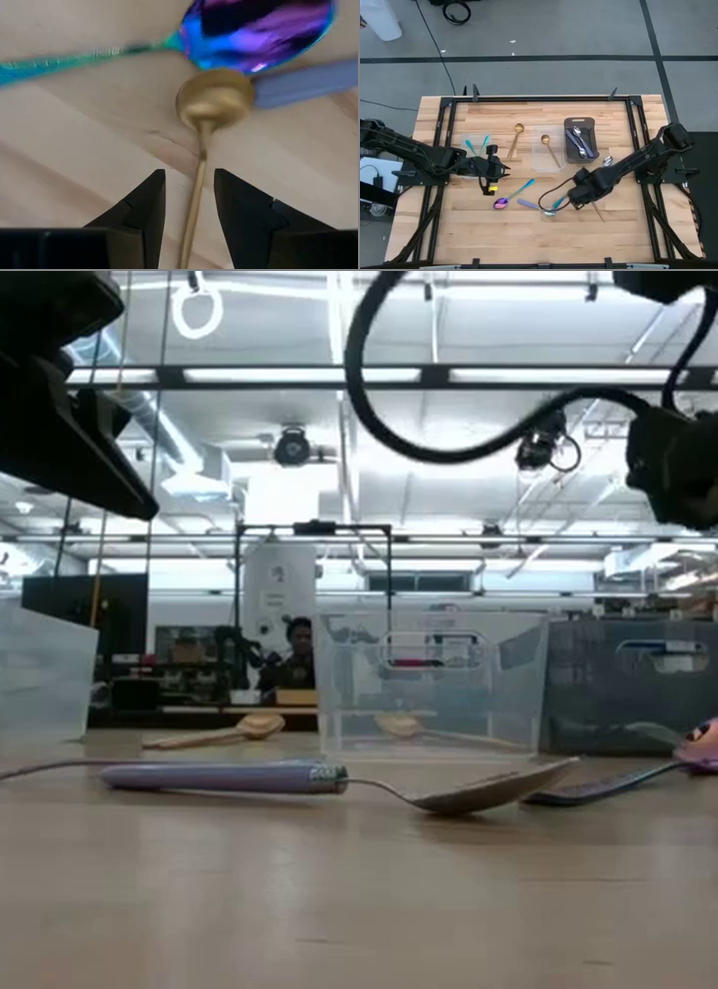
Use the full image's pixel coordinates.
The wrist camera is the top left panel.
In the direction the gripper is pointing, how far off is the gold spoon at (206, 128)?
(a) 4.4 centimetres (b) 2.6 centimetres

b

